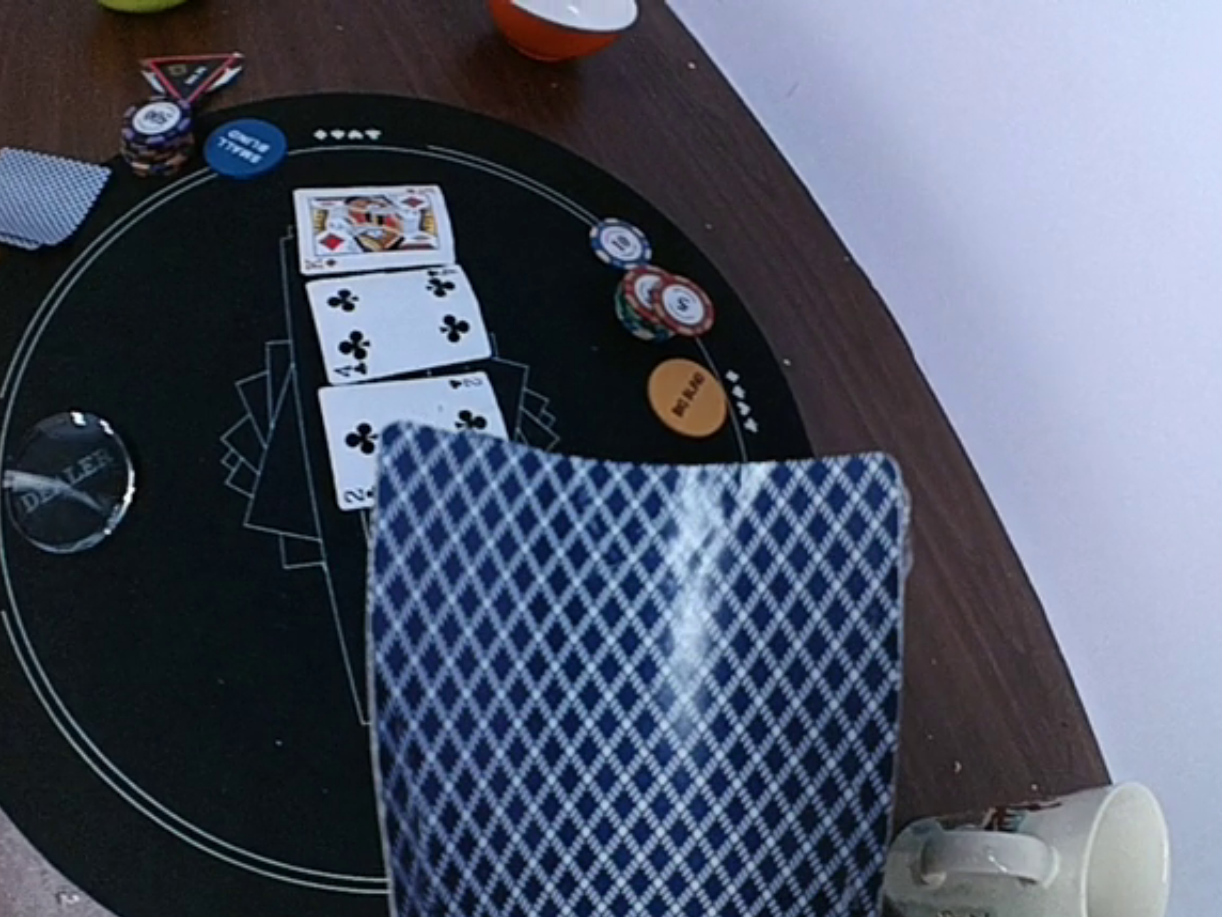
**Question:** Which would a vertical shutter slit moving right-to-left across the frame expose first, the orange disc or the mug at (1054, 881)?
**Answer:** the mug

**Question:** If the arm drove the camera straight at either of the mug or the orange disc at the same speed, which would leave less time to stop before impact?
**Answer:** the mug

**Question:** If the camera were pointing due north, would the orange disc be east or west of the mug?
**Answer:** west

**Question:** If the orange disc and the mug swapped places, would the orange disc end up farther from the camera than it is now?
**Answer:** no

